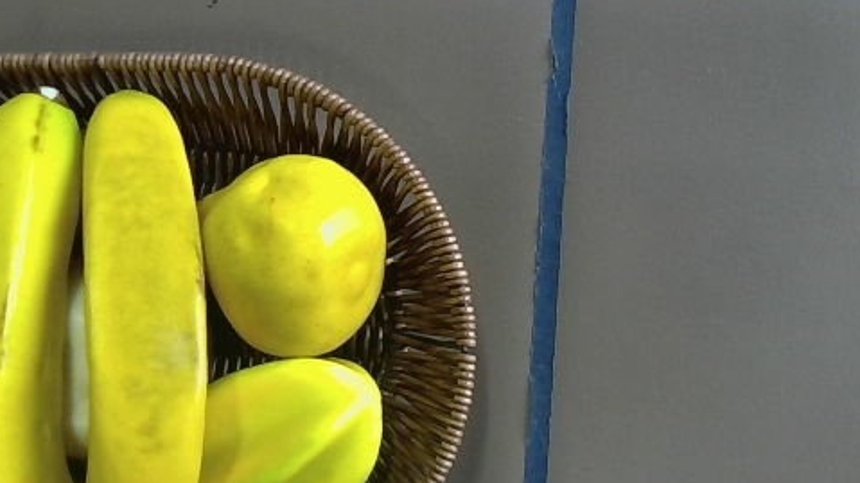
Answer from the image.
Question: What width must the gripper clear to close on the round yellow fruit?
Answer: Approximately 6.6 centimetres.

